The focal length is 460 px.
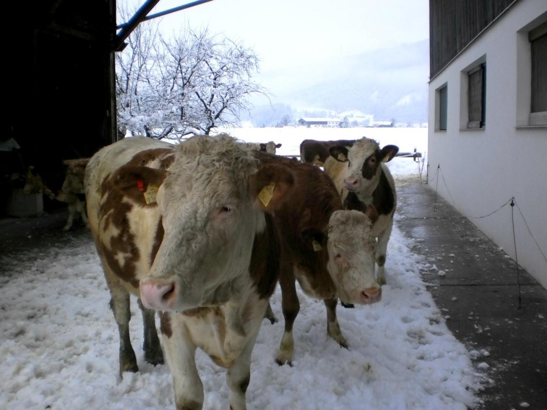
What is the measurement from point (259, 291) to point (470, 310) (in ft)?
10.3

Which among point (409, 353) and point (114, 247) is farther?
point (409, 353)

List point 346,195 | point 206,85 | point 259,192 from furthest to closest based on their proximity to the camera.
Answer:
point 206,85, point 346,195, point 259,192

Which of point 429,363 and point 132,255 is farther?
point 429,363

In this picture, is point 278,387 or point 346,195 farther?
point 346,195

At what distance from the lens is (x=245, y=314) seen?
261cm

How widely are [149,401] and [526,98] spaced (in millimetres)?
5854

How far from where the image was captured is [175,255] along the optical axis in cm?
191

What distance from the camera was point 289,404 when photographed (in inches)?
128

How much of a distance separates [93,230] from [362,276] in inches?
89.4

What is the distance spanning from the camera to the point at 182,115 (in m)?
22.1

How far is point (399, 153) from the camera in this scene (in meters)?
22.6

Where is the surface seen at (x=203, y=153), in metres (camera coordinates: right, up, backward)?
(-0.33, 0.24, -2.20)

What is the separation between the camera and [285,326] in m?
4.01

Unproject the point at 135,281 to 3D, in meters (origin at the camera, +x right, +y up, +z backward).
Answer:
(-0.92, -0.51, -3.09)

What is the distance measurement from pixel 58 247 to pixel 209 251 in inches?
257

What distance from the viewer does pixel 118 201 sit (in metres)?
3.27

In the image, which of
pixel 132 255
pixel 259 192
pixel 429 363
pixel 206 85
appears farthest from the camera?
pixel 206 85

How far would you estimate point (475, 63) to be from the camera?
352 inches

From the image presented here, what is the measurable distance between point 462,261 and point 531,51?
2.93m

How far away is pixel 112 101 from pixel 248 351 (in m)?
9.31

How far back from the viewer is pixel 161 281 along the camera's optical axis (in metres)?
1.81

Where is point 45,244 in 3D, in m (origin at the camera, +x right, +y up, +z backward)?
(-3.87, -0.66, -7.87)
